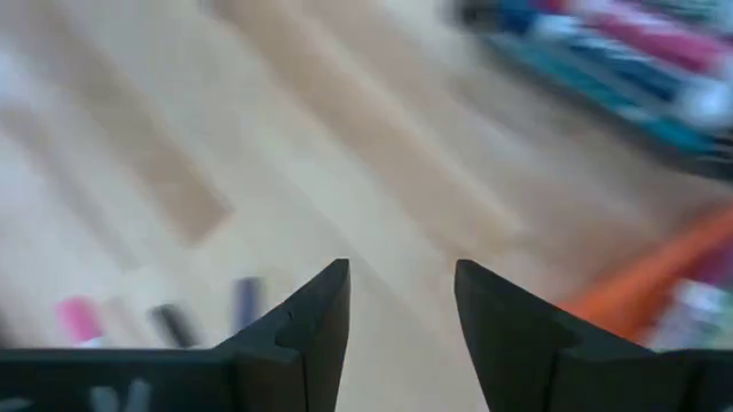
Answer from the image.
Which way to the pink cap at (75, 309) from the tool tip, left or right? left
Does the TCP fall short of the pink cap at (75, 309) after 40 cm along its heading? no
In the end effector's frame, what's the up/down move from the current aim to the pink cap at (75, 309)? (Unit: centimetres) 12.4 down
